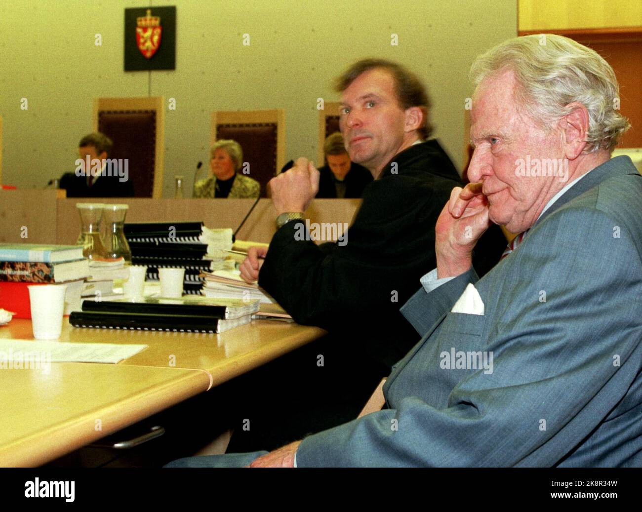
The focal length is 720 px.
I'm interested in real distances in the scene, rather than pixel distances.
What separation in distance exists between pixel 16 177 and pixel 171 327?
5.92 meters

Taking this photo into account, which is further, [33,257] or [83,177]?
[83,177]

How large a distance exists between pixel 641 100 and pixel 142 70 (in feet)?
13.3

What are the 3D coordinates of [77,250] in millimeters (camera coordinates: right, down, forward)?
(-531, -12, 1582)

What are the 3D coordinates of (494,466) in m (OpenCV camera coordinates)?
(0.20, 0.24, 0.83)

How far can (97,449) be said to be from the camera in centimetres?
169

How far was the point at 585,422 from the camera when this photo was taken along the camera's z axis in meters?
0.84

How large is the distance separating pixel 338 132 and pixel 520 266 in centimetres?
385

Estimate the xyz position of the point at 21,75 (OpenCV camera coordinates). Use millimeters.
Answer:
(-2756, -1659, 6664)

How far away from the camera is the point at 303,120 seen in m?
6.02

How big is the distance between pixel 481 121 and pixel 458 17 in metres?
4.92

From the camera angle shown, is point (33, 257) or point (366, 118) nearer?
point (33, 257)

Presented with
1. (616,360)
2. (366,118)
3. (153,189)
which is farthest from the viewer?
(153,189)

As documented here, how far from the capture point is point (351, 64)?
2.04 meters

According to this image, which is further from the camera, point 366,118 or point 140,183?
point 140,183

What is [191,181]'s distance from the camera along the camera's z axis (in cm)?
630

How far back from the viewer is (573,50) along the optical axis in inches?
40.6

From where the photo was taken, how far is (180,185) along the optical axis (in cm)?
389

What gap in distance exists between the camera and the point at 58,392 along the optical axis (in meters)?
0.90

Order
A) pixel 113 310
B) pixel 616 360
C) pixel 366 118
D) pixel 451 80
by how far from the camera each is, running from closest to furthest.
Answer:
pixel 616 360 < pixel 113 310 < pixel 366 118 < pixel 451 80

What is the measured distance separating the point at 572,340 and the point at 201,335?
799 mm

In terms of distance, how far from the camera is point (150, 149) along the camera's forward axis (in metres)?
4.60
